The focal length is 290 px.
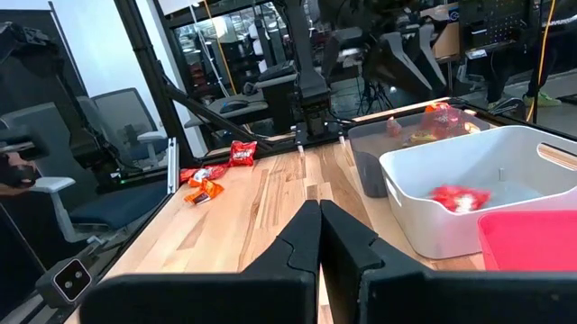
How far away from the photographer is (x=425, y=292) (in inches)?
1.43

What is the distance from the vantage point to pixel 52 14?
82.81 inches

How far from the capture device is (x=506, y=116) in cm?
59.8

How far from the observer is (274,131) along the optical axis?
1.241m

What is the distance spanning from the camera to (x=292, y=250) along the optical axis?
2.65 inches

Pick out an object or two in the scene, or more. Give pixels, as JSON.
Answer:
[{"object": "dark grey bin", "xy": [397, 145]}]

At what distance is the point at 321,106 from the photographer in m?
0.734

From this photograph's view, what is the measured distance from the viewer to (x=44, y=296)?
1.210 ft

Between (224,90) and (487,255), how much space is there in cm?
342.5

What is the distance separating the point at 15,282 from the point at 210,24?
9.458 ft

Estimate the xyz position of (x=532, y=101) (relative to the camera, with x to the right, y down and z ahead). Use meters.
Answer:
(2.142, -0.553, 2.614)

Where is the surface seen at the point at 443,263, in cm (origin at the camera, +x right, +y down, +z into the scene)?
(15.8, 10.7, 30.9)

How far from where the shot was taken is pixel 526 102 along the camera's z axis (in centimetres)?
282.4

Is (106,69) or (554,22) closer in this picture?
(554,22)

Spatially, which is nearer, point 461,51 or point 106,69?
point 461,51

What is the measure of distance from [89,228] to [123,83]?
2.008 meters

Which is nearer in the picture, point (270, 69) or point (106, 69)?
point (270, 69)

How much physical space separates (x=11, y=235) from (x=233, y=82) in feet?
7.823
